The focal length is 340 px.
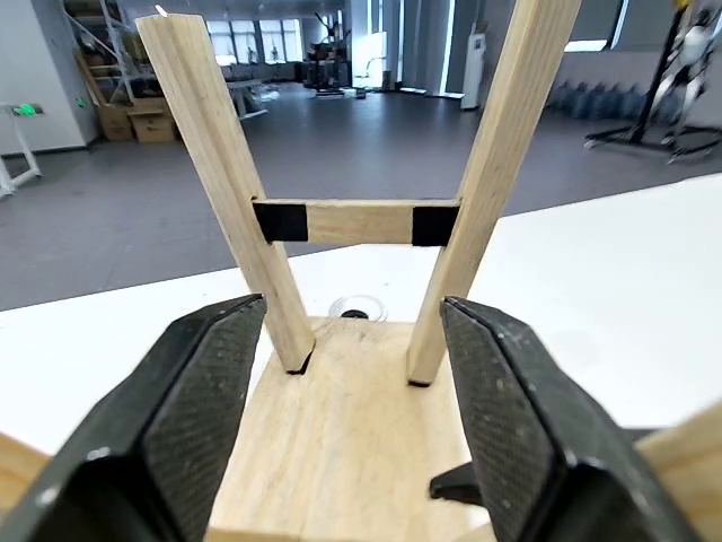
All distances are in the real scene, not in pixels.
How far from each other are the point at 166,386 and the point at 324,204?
0.14 metres

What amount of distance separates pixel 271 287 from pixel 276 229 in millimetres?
35

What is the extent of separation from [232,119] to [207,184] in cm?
3.6

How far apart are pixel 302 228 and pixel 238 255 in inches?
1.56

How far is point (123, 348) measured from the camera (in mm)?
301

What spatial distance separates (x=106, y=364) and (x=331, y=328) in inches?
7.49

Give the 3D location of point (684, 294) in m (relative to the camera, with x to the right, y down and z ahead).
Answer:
(0.333, 0.005, 0.351)

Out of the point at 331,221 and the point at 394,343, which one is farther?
the point at 394,343

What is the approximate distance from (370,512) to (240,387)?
0.13 meters

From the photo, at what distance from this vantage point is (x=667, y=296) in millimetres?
348

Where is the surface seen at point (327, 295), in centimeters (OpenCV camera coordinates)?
(-3.6, 0.7, 36.2)

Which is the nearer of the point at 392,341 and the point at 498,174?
the point at 498,174

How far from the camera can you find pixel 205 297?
36.1cm

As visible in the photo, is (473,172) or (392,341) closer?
(473,172)

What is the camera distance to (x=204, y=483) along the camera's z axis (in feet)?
0.22

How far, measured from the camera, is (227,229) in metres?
0.18

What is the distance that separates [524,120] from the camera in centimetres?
14.3

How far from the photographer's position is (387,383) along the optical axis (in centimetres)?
23.9

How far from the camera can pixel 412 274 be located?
1.279 feet

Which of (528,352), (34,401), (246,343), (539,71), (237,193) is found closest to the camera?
(528,352)

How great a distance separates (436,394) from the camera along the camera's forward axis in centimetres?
23.1

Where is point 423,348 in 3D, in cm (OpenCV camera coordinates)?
(4.0, 3.9, 22.2)

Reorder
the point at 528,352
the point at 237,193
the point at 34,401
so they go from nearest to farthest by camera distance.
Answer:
the point at 528,352, the point at 237,193, the point at 34,401
